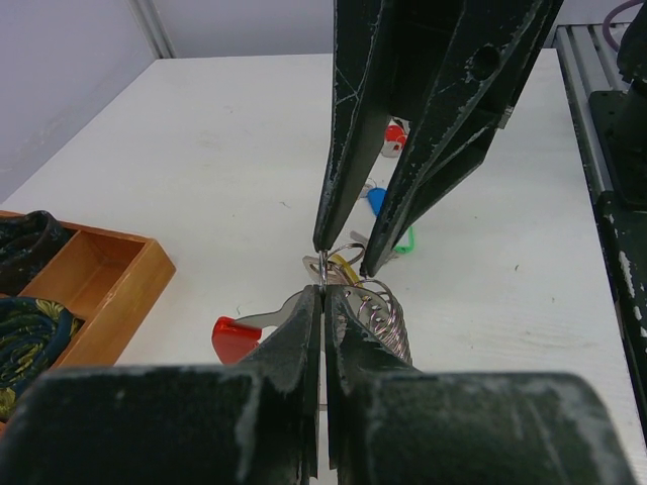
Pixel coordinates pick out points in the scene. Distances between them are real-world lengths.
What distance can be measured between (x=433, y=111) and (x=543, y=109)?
1.468ft

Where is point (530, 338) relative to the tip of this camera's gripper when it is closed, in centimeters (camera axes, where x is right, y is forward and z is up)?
(15.6, 15.1, -5.5)

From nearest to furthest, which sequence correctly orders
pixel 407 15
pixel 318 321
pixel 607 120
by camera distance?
pixel 318 321 < pixel 407 15 < pixel 607 120

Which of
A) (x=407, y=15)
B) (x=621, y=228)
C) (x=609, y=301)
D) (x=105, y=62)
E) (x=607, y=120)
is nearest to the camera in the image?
(x=407, y=15)

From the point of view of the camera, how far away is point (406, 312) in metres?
0.329

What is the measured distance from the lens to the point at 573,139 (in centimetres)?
44.1

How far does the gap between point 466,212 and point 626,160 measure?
17.0 cm

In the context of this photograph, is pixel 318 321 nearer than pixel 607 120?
Yes

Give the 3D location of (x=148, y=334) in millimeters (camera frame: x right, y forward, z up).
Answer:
(-162, 350, -83)

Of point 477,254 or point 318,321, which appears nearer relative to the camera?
point 318,321

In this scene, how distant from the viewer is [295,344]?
3.51 inches

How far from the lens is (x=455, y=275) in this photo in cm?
34.6

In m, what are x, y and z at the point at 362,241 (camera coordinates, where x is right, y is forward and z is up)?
(0.032, 0.386, 0.000)

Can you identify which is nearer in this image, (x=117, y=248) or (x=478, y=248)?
(x=478, y=248)

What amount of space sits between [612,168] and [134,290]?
47.3 centimetres

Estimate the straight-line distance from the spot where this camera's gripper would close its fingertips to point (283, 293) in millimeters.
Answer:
215

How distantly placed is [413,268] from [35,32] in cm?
62.3

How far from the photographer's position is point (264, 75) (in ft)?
2.131

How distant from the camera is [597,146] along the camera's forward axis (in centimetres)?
42.7

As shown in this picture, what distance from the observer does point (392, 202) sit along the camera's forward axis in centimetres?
13.6

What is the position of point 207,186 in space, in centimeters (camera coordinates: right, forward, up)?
(-14.8, 47.7, 6.7)

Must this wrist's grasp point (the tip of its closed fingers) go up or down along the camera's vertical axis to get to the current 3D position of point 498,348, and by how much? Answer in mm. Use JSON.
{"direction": "down", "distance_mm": 62}

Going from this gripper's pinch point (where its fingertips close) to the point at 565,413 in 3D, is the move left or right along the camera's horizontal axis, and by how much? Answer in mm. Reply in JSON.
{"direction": "right", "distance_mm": 21}

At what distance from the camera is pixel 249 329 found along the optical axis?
0.557 feet

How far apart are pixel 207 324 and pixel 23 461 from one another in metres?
0.335

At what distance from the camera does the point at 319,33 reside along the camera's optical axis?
702 millimetres

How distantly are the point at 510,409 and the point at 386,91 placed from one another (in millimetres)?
139
